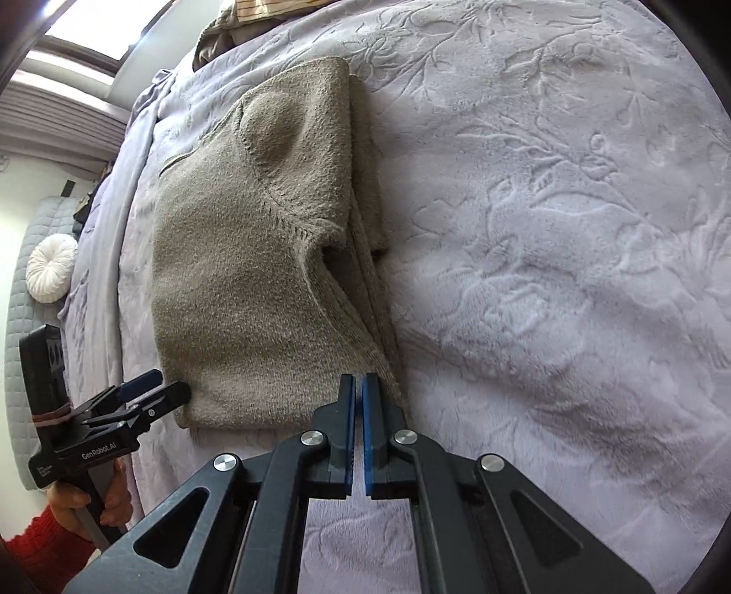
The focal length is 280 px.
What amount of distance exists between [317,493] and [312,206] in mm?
122

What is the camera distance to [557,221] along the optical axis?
95 millimetres

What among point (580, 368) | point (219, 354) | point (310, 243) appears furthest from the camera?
point (219, 354)

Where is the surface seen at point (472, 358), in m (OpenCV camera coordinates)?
(0.048, 0.020, 0.113)

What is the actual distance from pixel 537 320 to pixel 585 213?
0.05 metres

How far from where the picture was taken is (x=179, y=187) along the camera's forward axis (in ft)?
0.66

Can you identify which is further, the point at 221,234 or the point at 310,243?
the point at 221,234

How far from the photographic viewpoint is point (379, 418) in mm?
89

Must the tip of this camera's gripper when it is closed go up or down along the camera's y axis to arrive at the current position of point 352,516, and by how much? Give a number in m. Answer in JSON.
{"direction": "down", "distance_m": 0.070}

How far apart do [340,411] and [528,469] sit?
0.268 feet

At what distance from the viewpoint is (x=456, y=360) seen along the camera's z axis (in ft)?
0.38

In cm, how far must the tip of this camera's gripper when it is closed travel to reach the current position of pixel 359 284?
4.9

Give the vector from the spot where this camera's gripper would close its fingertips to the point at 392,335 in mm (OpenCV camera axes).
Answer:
(15, -25, 5)

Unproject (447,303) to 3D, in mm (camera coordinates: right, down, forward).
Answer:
(40, -3, 122)

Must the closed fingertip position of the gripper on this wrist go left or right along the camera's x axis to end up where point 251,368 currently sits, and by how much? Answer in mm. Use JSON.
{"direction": "left", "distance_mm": 65}

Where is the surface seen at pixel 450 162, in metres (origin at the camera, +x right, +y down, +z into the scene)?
(0.048, -0.078, 0.129)

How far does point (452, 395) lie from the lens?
11.4 centimetres

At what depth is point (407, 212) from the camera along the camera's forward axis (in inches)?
5.56

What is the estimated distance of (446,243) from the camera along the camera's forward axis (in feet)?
0.42

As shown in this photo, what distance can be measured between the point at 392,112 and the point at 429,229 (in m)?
0.09

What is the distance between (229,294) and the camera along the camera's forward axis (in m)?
0.16

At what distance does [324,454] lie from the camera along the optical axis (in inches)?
2.93

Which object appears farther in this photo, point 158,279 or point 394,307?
point 158,279

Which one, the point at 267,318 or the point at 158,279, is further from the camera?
the point at 158,279

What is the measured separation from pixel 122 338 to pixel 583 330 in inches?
22.85

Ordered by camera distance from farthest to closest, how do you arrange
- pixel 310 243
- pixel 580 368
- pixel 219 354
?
pixel 219 354
pixel 310 243
pixel 580 368

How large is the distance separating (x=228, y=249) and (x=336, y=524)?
0.18 m
